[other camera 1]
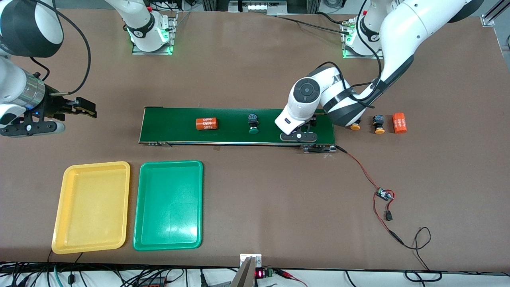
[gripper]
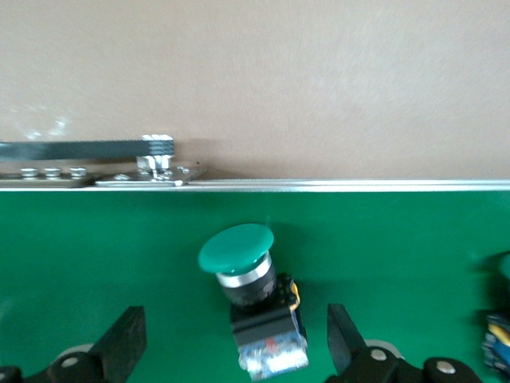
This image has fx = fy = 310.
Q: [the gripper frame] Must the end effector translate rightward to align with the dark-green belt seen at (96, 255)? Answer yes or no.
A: no
